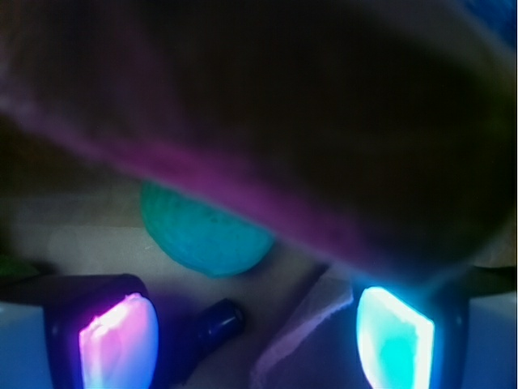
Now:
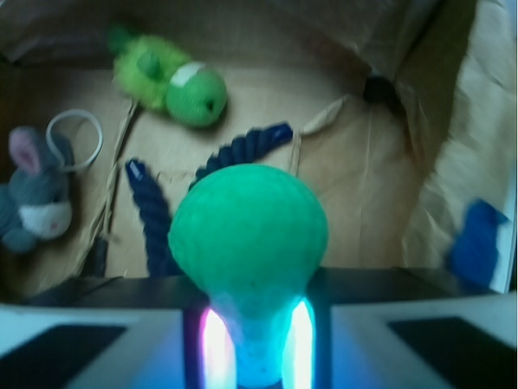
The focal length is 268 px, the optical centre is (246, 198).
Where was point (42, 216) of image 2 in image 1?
out of view
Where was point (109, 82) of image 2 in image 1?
out of view
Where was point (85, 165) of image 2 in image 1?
out of view
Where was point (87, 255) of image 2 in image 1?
out of view
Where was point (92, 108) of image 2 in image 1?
out of view
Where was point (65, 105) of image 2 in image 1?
out of view
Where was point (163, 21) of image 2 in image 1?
out of view
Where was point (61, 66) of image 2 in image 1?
out of view
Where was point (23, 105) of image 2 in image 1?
out of view
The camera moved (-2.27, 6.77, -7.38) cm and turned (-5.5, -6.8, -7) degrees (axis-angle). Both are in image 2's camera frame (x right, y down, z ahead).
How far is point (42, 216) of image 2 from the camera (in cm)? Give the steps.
In image 1: out of view, so can't triangulate
Depth ≈ 13.6 cm
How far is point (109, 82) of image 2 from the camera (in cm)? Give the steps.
In image 1: out of view, so can't triangulate
Depth ≈ 17.0 cm
